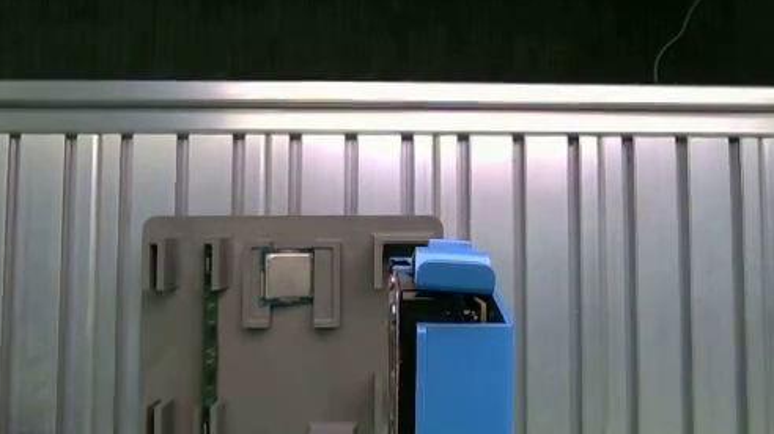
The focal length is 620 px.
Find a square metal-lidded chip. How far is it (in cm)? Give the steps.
Pixel: (285, 269)
Opposite edges: (265, 275), (312, 275)
Size in pixels = 312 - 265 = 47 px
True size ≈ 3.1 cm
Distance from the camera = focal length * true size / size in pixels = 620 * 3.1 / 47 = 40.9 cm
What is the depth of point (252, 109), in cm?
44.0
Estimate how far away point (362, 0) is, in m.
1.253
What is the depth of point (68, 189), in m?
0.433
